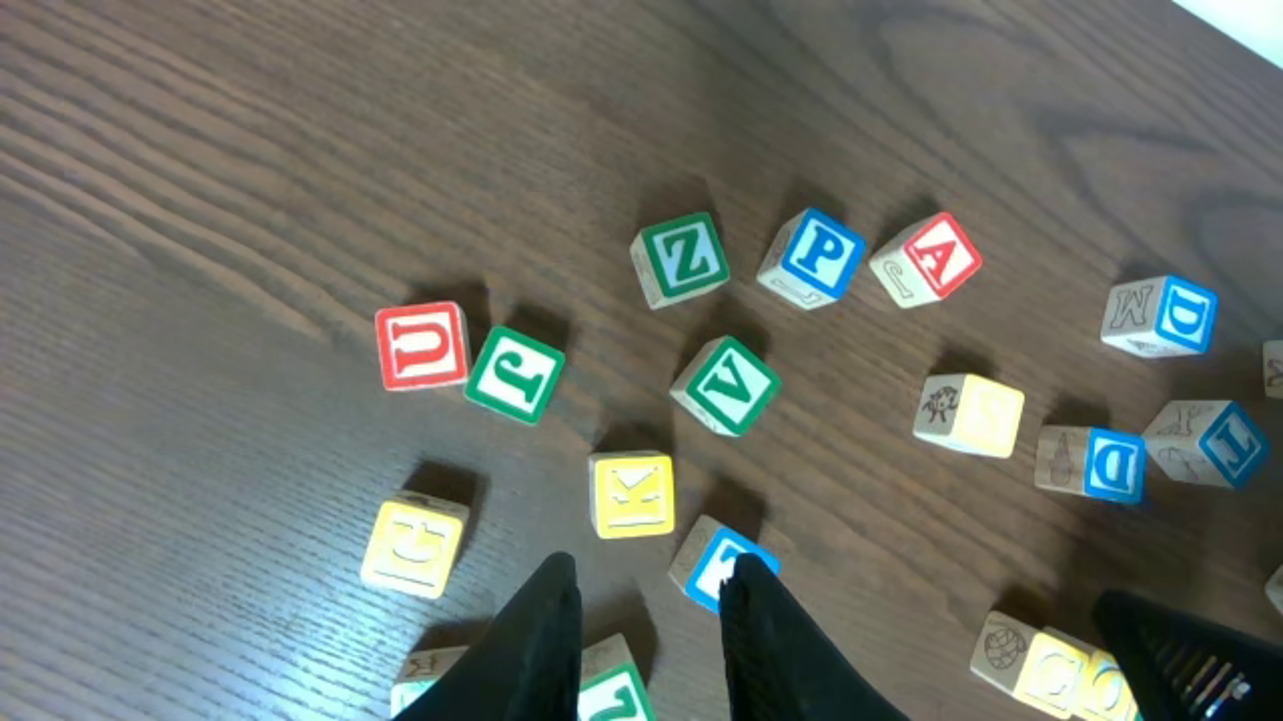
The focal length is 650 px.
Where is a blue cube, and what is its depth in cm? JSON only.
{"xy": [710, 571], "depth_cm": 25.5}
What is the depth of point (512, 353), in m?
0.247
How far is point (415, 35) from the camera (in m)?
0.279
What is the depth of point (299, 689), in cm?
25.5
